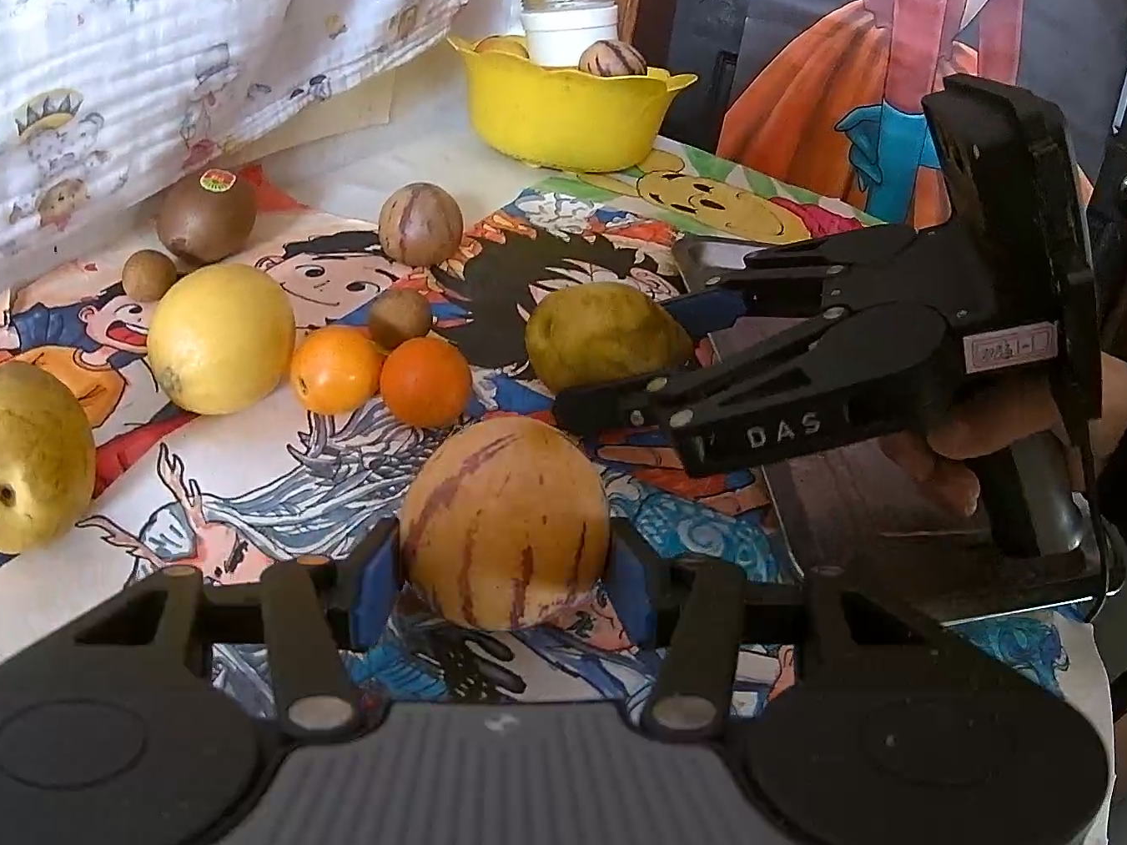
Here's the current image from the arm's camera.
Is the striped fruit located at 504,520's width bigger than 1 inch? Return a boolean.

True

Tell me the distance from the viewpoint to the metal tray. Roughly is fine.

9 inches

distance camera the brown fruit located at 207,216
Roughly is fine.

11 inches

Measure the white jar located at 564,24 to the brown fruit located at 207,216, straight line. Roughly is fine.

12 inches

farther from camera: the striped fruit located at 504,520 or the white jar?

The white jar

